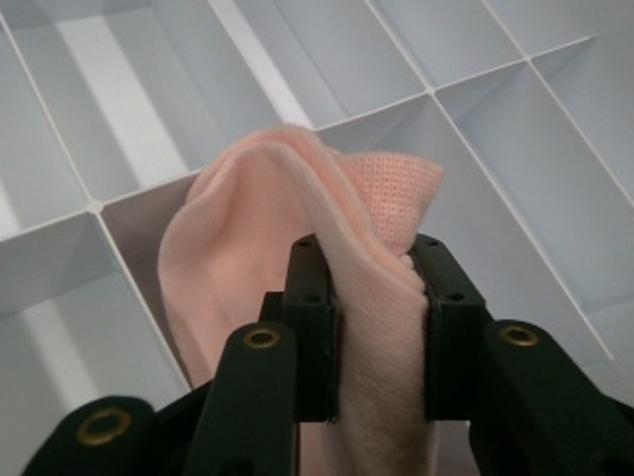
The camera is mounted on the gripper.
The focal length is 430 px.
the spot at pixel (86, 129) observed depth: 16.8 centimetres
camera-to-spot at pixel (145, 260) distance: 15.5 centimetres
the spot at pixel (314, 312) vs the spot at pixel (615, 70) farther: the spot at pixel (615, 70)
